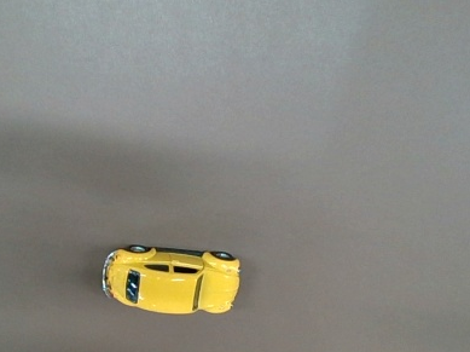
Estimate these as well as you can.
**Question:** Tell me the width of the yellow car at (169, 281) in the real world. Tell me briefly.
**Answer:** 5.0 centimeters, roughly.

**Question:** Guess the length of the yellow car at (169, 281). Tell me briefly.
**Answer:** I'd guess 10.8 centimeters.

